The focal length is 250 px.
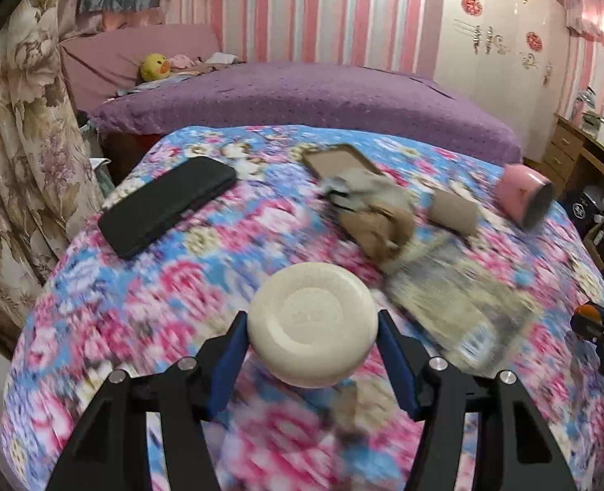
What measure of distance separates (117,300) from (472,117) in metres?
1.154

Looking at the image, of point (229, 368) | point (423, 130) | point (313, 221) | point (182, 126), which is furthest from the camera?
point (182, 126)

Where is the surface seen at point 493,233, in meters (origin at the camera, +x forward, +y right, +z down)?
(0.224, 0.213, -0.014)

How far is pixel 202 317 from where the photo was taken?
0.512ft

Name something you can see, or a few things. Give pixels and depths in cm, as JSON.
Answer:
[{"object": "brown phone case", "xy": [338, 162], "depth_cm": 29.5}, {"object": "black phone", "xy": [168, 203], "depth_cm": 22.1}, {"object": "crumpled brown wad", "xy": [379, 224], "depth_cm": 17.0}, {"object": "cardboard tube", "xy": [455, 214], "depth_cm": 21.3}, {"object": "printed flat wrapper", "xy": [455, 303], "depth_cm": 15.7}, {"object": "pink cup", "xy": [524, 195], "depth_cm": 20.7}]

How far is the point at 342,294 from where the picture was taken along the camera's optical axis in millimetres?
109

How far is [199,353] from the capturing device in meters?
0.079

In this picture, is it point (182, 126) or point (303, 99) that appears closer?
point (303, 99)

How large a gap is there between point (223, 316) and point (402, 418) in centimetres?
12.8

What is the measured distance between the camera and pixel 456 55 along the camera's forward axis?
4.636 ft

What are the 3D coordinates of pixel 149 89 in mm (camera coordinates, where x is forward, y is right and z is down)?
(1030, -859, -866)

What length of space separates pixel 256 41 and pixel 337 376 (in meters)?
3.063

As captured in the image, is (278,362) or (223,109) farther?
(223,109)

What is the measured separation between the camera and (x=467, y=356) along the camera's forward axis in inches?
5.13

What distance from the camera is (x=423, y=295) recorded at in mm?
165

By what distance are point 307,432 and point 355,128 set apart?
910 mm

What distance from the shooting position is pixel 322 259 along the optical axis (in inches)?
7.73

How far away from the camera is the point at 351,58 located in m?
2.122
